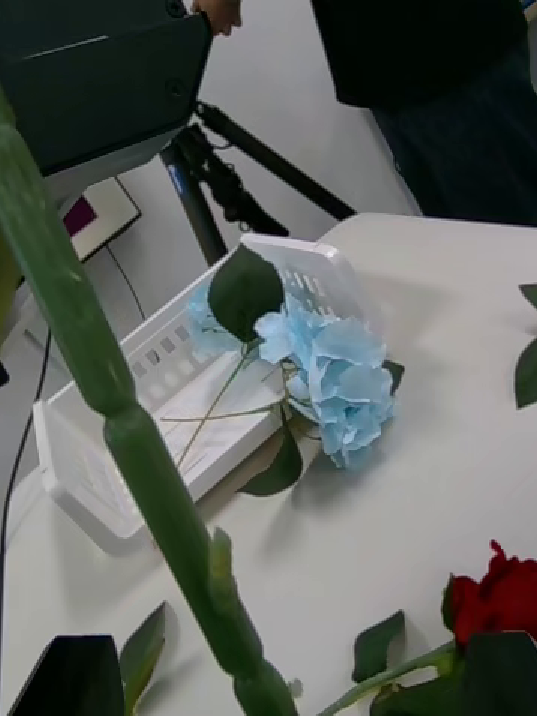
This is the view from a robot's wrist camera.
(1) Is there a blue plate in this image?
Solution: no
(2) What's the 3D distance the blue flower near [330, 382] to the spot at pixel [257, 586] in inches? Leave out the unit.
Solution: 6.9
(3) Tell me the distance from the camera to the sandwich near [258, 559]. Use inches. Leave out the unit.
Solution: no sandwich visible
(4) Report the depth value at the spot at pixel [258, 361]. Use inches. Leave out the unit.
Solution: 29.4
